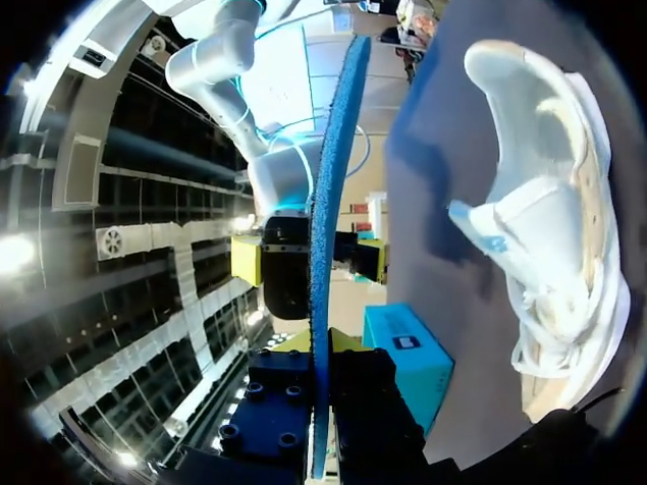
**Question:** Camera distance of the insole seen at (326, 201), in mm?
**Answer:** 66 mm

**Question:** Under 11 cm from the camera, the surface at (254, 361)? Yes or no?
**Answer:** yes

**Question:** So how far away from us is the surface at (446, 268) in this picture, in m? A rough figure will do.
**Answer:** 0.38 m

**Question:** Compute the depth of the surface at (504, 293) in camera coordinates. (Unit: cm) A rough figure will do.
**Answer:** 20 cm

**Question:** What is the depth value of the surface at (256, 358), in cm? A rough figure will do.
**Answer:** 7 cm

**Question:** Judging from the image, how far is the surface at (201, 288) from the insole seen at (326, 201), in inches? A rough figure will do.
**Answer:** 243 in

